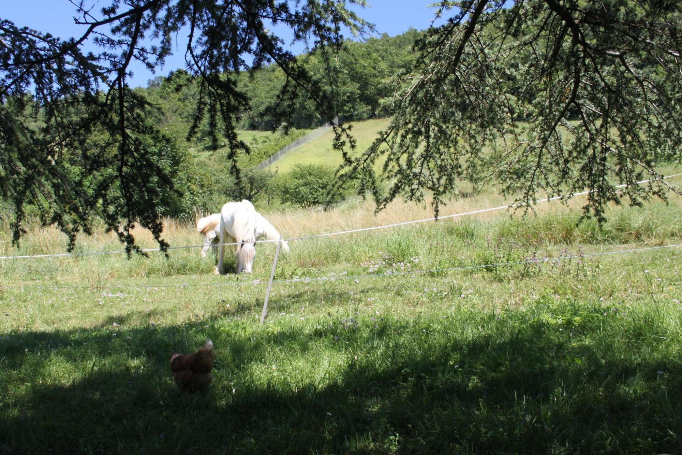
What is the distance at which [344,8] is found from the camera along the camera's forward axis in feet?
14.8

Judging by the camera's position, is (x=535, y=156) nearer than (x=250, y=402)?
No

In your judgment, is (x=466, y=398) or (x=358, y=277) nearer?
(x=466, y=398)

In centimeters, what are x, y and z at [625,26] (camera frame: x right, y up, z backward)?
(238, 168, -451)

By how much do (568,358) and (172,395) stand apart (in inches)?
117

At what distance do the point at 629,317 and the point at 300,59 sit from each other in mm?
3715

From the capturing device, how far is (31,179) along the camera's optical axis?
4.66m

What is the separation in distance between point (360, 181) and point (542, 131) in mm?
1940

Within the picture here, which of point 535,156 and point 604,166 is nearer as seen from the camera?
point 604,166

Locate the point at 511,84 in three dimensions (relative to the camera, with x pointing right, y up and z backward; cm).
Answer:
(201, 168, -637)

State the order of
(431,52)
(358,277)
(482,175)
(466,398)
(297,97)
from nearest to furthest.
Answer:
(466,398)
(297,97)
(431,52)
(482,175)
(358,277)

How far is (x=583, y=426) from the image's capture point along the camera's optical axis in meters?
3.22

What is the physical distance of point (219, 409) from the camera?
3.79 m

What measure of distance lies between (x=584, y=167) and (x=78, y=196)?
16.5ft

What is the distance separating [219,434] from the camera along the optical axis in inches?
137

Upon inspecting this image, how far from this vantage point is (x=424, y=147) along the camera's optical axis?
586 cm

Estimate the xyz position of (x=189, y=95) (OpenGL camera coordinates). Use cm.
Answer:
(-128, 111, -456)

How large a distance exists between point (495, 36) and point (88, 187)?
558 cm

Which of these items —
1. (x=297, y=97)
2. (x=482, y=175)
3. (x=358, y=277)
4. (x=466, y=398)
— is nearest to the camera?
(x=466, y=398)

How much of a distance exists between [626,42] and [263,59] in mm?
3067

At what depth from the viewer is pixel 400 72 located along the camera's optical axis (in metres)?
5.96

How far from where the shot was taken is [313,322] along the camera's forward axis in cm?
600

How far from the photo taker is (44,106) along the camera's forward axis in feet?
14.9
